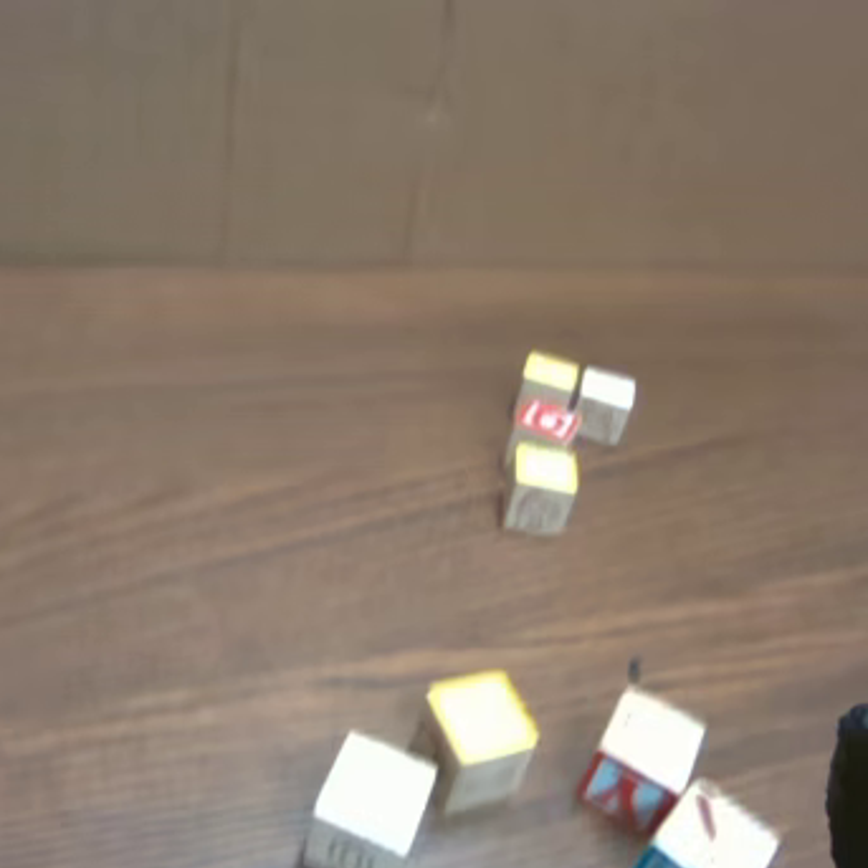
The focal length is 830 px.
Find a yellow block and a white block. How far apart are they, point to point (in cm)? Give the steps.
Yellow block: at (479, 730), depth ≈ 27.6 cm
White block: at (373, 808), depth ≈ 24.6 cm
Difference in the image plane ≈ 3.8 cm
Depth difference = 27.6 - 24.6 = 3.0 cm
Distance = √(difference in the image plane² + depth difference²) = √(3.8² + 3.0²) = 4.8 cm
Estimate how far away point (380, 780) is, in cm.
25.3
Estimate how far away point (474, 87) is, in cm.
59.2
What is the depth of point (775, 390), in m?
0.578
